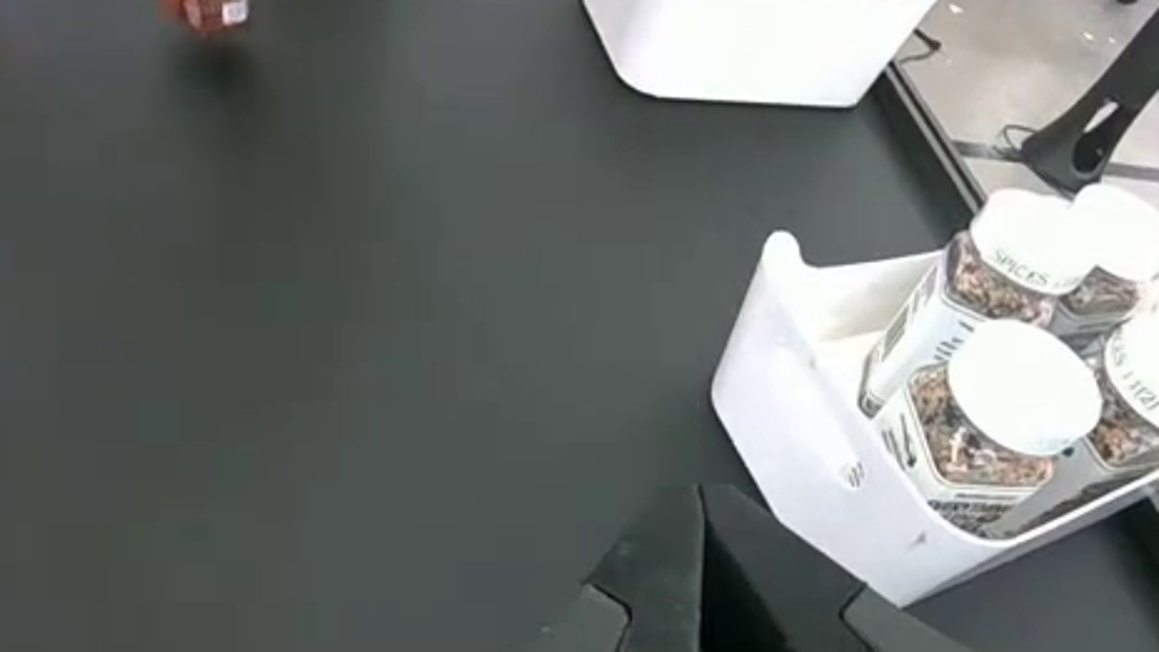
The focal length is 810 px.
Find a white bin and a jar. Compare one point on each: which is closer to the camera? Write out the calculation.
White bin: pixel (713, 36), depth ≈ 46.2 cm
Jar: pixel (980, 420), depth ≈ 24.8 cm
Depths: 24.8 < 46.2
Closer to the camera: jar
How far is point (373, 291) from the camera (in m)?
0.342
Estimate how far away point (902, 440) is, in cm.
27.2
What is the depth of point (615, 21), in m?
0.485
